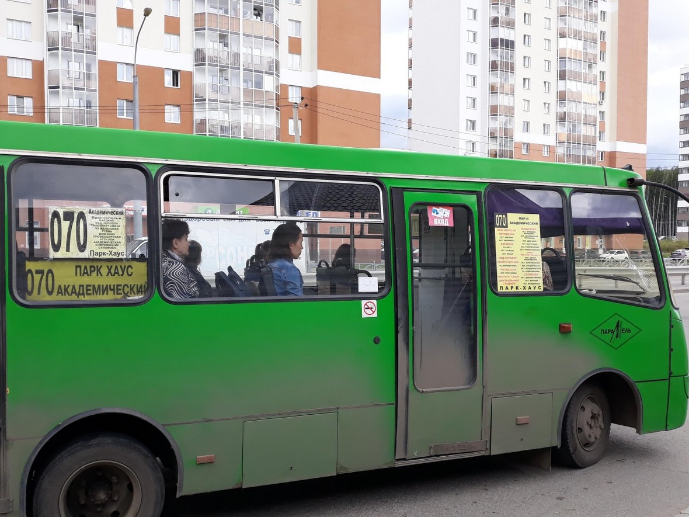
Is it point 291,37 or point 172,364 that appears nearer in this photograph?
point 172,364

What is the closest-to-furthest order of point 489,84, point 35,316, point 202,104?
point 35,316, point 202,104, point 489,84

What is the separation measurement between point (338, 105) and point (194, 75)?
11076 millimetres

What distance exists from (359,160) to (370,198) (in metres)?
0.29

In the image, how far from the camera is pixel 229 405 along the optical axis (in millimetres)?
4668

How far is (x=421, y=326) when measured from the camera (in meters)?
5.42

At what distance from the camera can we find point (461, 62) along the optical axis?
70544 mm

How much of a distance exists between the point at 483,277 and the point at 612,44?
81.1 meters

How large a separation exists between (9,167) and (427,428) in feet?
11.1

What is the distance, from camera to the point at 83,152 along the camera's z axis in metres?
4.38

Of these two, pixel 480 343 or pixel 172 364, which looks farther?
pixel 480 343

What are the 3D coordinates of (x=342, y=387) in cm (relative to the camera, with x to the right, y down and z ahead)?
(-1, 91, 505)

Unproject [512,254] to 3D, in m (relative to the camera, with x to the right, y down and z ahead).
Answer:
(1.38, -0.03, 5.86)

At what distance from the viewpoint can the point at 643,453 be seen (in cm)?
677

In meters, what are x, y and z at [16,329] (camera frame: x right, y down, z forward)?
(-1.91, 0.41, 4.15)

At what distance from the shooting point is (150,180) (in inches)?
180

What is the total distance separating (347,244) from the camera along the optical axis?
5.17 meters

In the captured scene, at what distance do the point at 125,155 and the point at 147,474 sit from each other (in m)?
1.99

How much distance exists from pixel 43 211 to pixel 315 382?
2075 mm

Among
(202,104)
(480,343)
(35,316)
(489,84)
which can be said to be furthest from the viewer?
(489,84)

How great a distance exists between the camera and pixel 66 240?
14.2 ft

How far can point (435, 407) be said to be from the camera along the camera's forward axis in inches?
213
